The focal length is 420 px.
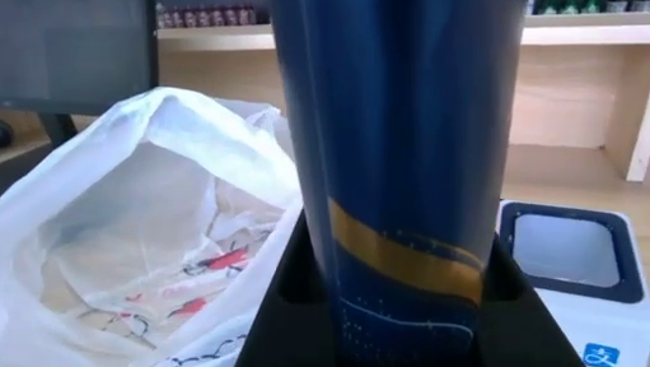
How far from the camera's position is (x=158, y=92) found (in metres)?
0.418

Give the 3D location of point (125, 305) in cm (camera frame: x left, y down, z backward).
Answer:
(17.1, 10.6, -36.7)

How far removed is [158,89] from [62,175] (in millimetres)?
116

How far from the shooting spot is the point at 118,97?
510 mm

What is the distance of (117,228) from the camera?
469 millimetres

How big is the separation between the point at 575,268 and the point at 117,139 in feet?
1.342

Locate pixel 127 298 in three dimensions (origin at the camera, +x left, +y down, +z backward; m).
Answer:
(0.172, 0.102, -0.373)

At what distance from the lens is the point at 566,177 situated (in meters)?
0.482

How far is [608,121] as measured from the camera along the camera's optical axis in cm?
52.3

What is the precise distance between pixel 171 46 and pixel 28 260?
0.343 m

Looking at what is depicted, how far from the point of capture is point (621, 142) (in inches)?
19.15

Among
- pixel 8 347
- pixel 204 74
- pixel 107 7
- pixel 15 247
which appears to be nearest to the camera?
pixel 8 347

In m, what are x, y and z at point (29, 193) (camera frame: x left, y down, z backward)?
(0.258, 0.009, -0.381)

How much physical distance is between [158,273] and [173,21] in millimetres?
1986

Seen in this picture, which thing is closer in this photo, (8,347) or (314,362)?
(314,362)

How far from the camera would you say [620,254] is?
25.4 cm

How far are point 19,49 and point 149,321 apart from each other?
45.4 cm

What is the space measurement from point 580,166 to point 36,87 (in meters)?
0.719

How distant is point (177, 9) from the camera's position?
2.127 metres

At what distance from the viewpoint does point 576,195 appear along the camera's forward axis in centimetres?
44.6

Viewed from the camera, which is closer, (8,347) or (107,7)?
(8,347)

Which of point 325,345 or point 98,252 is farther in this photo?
point 98,252

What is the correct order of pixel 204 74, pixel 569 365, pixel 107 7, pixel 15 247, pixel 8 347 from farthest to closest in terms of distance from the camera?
pixel 204 74 → pixel 107 7 → pixel 15 247 → pixel 8 347 → pixel 569 365
